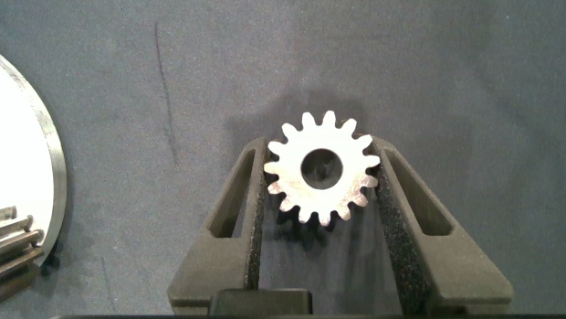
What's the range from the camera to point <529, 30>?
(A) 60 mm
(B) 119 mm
(B)
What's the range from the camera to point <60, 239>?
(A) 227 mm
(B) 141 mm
(B)
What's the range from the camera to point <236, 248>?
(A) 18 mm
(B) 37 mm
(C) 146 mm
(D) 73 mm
(D)
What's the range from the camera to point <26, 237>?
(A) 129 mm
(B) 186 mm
(A)
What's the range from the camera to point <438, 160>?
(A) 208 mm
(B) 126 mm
(B)
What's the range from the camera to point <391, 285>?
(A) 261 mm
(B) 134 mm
(B)
